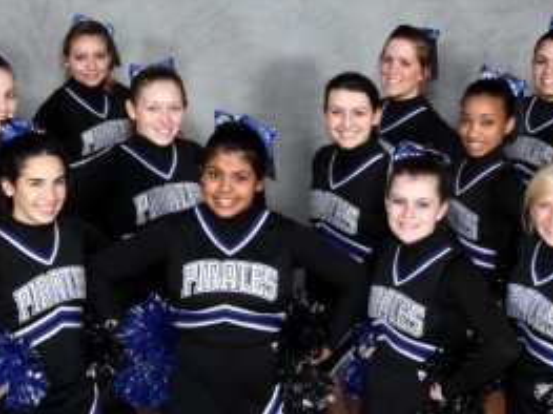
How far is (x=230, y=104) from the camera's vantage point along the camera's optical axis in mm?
5459

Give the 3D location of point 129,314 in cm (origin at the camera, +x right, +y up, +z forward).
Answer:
(-39, -28, 343)

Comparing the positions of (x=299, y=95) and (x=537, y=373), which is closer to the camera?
(x=537, y=373)

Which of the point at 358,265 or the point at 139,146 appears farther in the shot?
the point at 139,146

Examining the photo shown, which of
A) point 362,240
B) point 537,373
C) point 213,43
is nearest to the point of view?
point 537,373

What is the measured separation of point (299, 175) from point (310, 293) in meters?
1.56

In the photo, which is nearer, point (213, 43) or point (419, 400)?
point (419, 400)

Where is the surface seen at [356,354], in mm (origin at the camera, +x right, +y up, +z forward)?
(221, -407, 3580)

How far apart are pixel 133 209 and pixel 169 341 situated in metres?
0.86

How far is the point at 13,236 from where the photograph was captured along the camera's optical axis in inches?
133

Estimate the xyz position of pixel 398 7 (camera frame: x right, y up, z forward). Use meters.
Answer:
(0.49, 0.80, 5.31)

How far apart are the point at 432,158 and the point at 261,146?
0.45 metres

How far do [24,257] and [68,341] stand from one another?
0.25 metres

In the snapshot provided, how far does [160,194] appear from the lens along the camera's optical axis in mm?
4182

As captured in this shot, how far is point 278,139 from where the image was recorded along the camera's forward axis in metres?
5.49

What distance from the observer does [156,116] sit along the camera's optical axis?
4.05m

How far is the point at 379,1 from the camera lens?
531 cm

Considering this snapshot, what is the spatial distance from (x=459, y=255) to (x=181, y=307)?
0.74 metres

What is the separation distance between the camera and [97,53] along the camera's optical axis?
4.66 metres

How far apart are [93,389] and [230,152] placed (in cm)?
74

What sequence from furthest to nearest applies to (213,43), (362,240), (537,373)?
(213,43) → (362,240) → (537,373)

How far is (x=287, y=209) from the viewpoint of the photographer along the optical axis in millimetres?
5551

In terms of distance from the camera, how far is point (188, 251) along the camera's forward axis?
3.44m
